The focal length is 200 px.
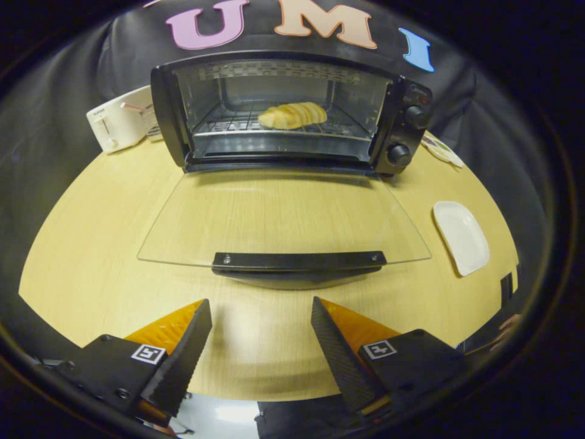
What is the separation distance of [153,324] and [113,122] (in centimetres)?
47.5

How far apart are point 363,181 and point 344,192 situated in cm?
5.5

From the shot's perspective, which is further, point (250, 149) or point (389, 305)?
point (250, 149)

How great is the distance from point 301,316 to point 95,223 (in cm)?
32.4

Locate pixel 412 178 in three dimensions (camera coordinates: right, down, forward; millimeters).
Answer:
(247, -96, 343)

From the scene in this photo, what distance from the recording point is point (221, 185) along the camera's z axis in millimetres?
257

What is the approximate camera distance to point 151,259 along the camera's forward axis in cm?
17.3

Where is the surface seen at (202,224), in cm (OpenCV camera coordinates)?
(-10.3, 0.5, 21.3)

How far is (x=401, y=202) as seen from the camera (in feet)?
0.930

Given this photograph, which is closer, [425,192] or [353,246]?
[353,246]

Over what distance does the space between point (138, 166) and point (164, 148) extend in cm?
7.4

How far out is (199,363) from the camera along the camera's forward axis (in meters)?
0.115

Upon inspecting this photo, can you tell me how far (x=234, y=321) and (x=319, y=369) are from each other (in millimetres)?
95

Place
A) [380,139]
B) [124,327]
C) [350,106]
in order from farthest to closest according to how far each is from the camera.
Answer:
[350,106] > [380,139] > [124,327]

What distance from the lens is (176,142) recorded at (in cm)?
19.8

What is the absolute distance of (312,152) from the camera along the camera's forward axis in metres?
0.270

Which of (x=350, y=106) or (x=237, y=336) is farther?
(x=350, y=106)

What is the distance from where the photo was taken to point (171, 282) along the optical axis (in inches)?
6.37

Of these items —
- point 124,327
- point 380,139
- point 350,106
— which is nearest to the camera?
point 124,327

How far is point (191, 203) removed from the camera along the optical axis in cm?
23.2

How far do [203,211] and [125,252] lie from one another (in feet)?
0.383

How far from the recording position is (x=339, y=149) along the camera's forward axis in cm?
27.4

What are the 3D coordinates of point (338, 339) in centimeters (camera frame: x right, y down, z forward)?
(2.7, 7.1, 8.4)
